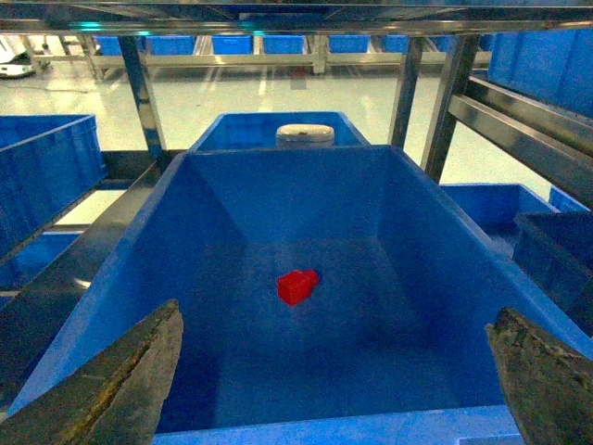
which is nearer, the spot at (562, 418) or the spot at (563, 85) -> spot at (562, 418)
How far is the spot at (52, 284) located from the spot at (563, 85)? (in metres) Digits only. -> 0.985
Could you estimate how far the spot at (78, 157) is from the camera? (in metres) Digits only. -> 0.907
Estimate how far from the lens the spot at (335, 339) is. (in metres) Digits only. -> 0.474
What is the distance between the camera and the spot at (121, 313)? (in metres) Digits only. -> 0.311
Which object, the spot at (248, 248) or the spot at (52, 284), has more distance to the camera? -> spot at (248, 248)
